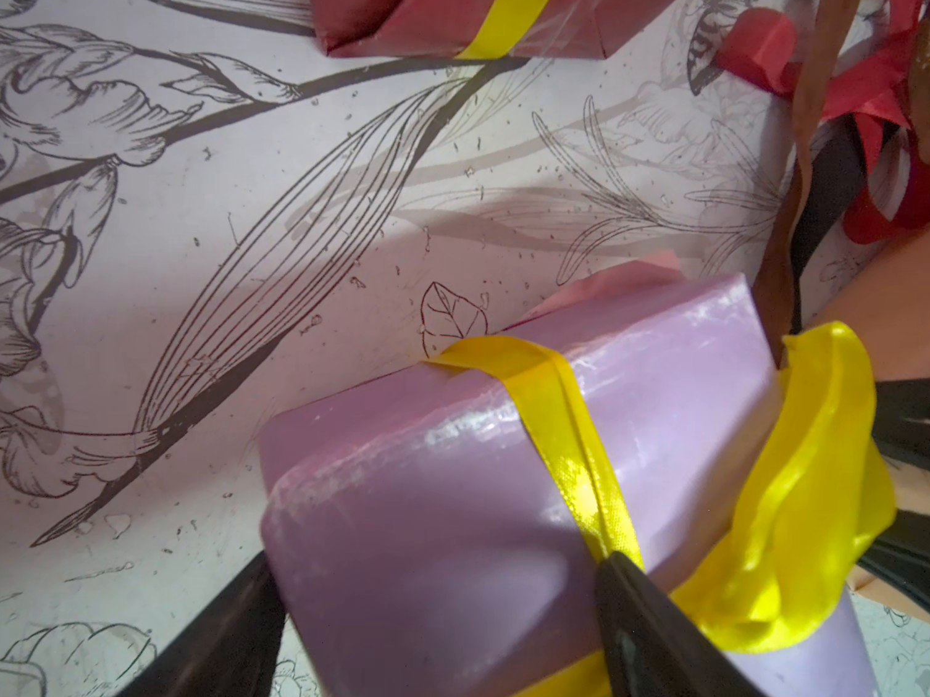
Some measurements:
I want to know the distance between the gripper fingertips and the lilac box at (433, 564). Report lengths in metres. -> 0.016 metres
